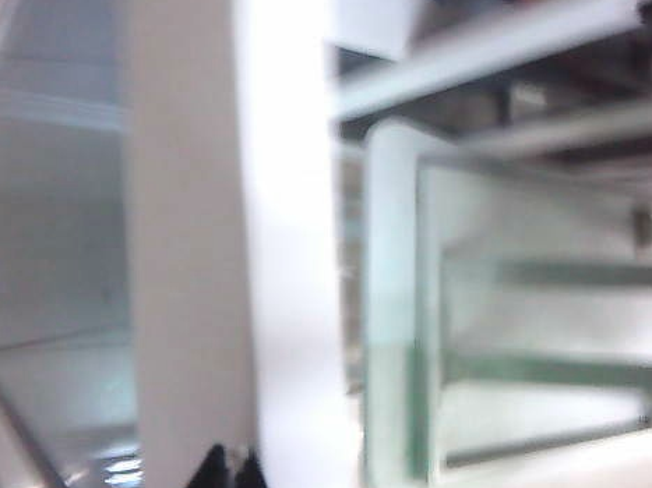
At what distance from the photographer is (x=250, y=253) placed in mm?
101

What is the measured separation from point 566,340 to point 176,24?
2.894ft

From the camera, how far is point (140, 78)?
133 millimetres

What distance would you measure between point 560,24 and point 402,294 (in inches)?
13.96

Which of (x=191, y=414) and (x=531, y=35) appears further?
(x=531, y=35)

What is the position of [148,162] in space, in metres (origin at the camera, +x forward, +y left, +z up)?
(0.131, 0.037, 0.017)

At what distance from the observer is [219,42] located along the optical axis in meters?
0.11

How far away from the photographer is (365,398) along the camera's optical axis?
72.9 cm

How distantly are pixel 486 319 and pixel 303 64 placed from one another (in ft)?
2.50

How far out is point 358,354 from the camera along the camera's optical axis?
2.405ft

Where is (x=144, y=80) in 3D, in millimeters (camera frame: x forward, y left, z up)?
(131, 38, 35)

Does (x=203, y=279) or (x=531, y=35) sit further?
(x=531, y=35)

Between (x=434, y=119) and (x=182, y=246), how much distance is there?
0.80 m

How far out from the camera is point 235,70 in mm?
102

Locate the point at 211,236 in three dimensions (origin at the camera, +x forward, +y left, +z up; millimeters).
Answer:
(110, 20, 1)

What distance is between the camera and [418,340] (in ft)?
2.52

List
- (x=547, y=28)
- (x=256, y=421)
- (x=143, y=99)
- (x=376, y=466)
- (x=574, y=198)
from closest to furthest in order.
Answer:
(x=256, y=421) < (x=143, y=99) < (x=547, y=28) < (x=376, y=466) < (x=574, y=198)

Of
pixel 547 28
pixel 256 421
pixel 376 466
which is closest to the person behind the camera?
pixel 256 421

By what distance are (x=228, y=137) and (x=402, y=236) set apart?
67.3 cm

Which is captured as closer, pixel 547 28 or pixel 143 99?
pixel 143 99

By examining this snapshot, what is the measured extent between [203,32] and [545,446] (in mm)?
895

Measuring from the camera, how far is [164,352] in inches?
5.03

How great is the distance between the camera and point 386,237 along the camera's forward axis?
755 mm
